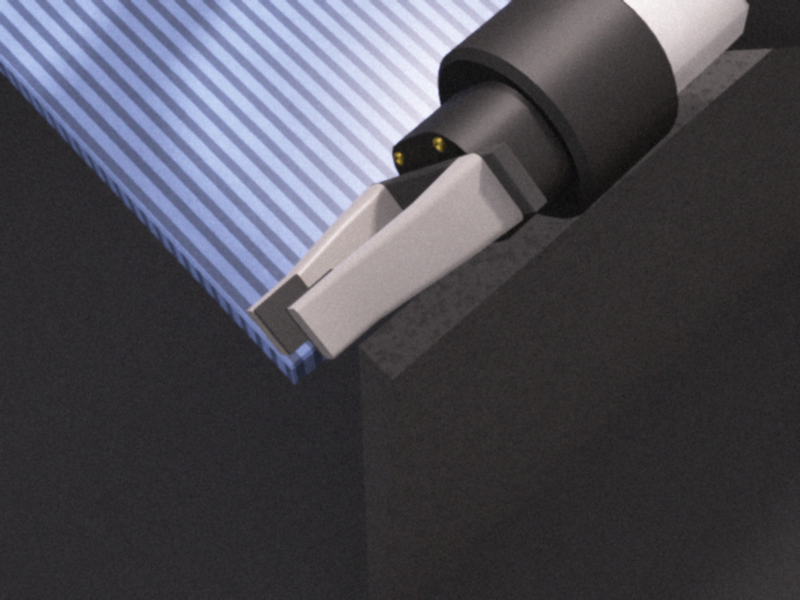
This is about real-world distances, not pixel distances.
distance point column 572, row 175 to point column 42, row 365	1050 mm.
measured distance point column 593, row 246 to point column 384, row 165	206 mm.
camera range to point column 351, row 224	414 mm.
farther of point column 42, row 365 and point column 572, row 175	Point column 42, row 365.
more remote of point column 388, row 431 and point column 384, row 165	Point column 384, row 165.
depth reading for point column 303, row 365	686 mm.
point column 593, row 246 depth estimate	562 mm.
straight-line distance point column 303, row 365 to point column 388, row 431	161 mm.
